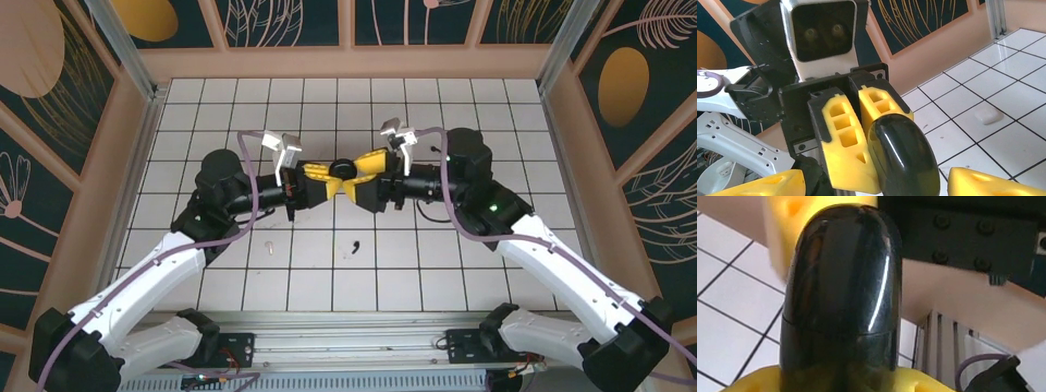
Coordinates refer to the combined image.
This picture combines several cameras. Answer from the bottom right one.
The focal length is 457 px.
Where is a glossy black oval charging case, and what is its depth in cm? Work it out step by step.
Position in the image: (841, 322)
Opposite edges: (781, 328), (898, 335)
Apparent size = √((898 − 781)² + (335 − 328)²) = 117 px
Physical size ≈ 1.9 cm
Depth = focal length × physical size / apparent size = 457 × 1.9 / 117 = 7.4 cm
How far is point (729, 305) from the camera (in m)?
0.593
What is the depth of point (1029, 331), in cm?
76.7
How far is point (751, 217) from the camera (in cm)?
80.9
